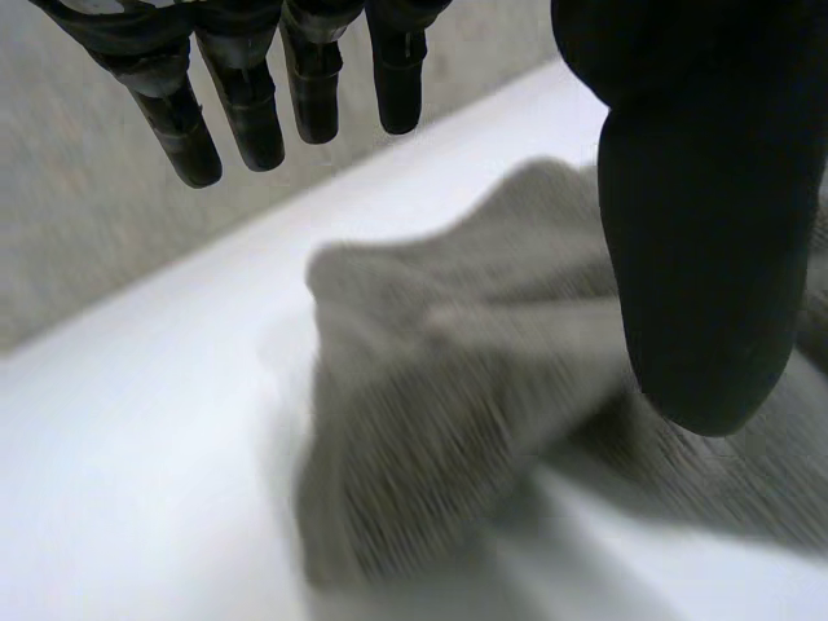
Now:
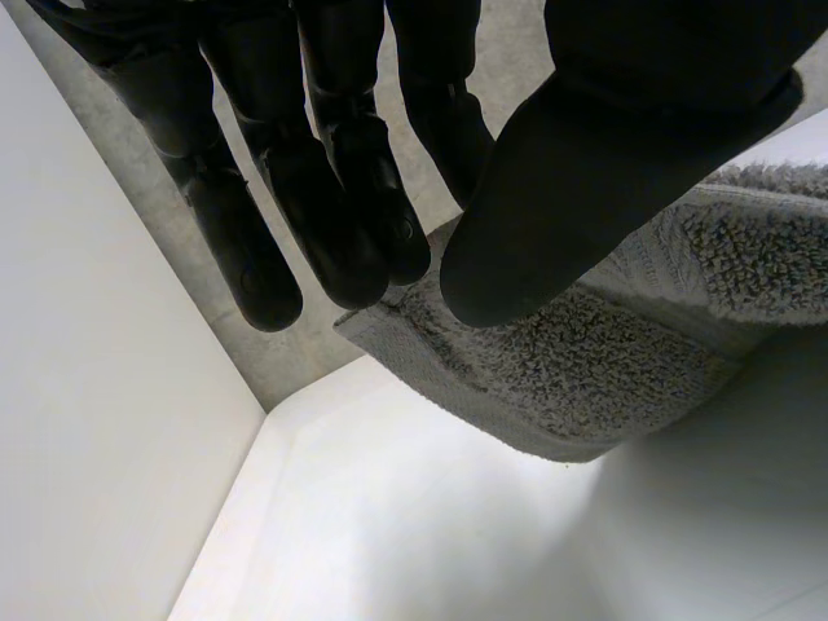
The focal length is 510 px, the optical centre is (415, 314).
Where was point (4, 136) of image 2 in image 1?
out of view
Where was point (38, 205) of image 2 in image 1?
out of view
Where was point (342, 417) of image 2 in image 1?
[27, 395]
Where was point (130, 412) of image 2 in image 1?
out of view
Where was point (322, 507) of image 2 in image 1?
out of view
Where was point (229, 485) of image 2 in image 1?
out of view
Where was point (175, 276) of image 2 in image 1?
out of view
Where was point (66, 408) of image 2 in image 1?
out of view
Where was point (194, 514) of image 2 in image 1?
out of view
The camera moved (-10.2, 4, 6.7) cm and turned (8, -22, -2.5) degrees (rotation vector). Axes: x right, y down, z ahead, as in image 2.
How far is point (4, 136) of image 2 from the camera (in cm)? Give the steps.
In image 1: out of view, so can't triangulate
Depth by eye ≈ 45.7 cm
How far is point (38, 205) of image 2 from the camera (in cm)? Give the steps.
In image 1: out of view, so can't triangulate
Depth by eye ≈ 45.2 cm
